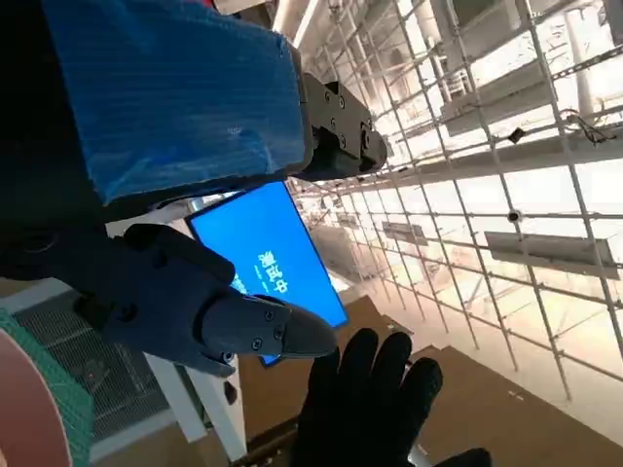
Pixel (33,410) and the blue screen at (268,264): which of them is farther from the lens?
the blue screen at (268,264)
i need the depth for pixel (212,384)
Measure in feet.
around 3.8 feet
What's the straight distance from pixel (288,271) over to pixel (285,244)? Measure in feet.
around 0.3 feet
